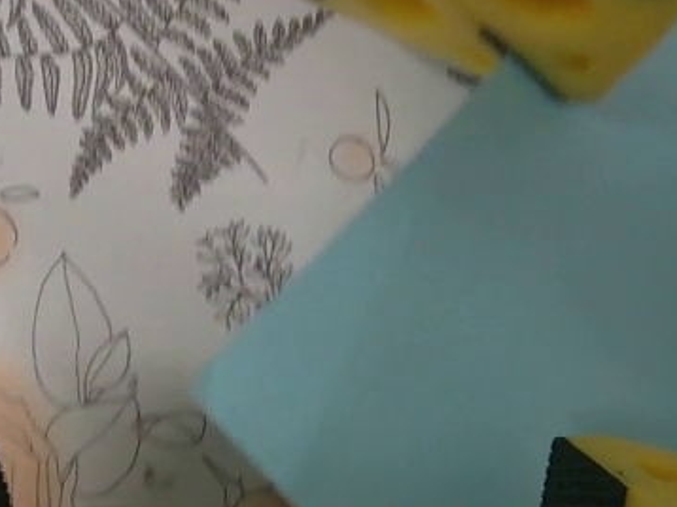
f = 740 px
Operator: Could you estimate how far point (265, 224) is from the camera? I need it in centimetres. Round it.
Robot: about 13 cm
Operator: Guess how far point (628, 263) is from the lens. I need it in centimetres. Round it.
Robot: about 14 cm
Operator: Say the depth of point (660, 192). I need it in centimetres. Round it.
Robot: about 14 cm
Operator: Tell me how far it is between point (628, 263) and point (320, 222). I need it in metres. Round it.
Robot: about 0.06 m
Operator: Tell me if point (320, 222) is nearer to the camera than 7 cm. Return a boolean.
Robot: false
